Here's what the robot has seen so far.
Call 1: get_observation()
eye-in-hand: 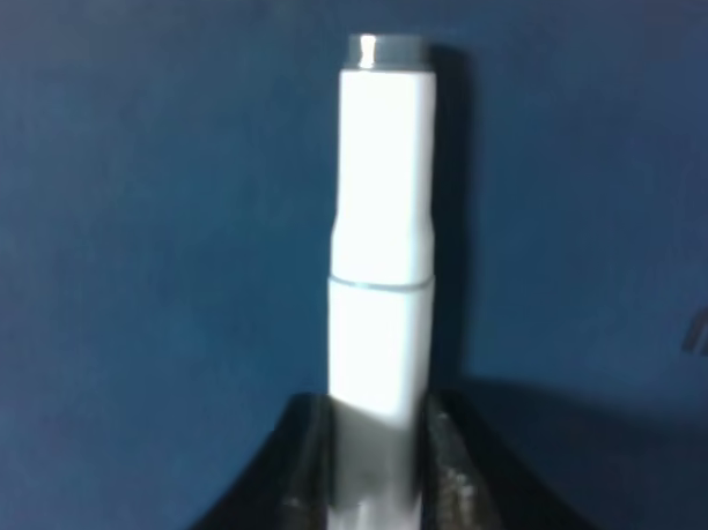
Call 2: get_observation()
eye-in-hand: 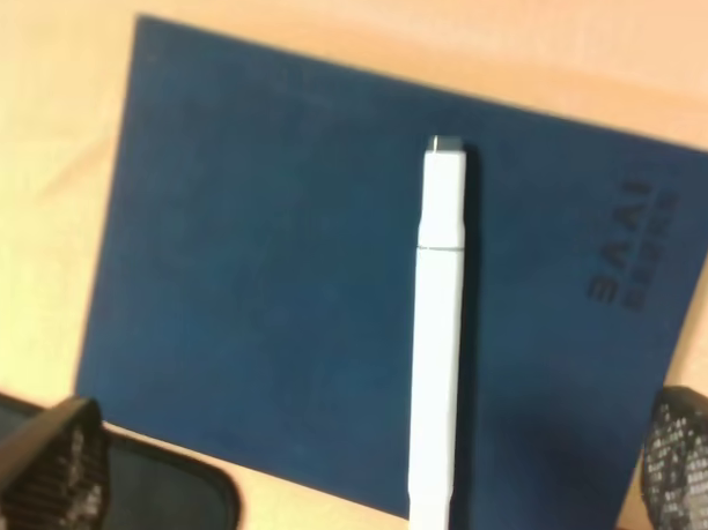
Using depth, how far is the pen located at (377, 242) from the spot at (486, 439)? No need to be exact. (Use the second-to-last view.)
Roughly 3 centimetres
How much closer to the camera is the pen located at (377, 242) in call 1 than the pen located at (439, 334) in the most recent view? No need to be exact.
13 centimetres
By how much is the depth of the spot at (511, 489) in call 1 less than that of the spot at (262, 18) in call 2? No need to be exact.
16 centimetres
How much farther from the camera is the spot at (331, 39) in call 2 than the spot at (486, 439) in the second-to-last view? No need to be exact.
15 centimetres
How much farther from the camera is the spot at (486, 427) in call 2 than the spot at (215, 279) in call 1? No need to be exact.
13 centimetres
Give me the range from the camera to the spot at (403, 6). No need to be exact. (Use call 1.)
Roughly 10 centimetres
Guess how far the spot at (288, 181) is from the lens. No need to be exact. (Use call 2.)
Roughly 25 centimetres
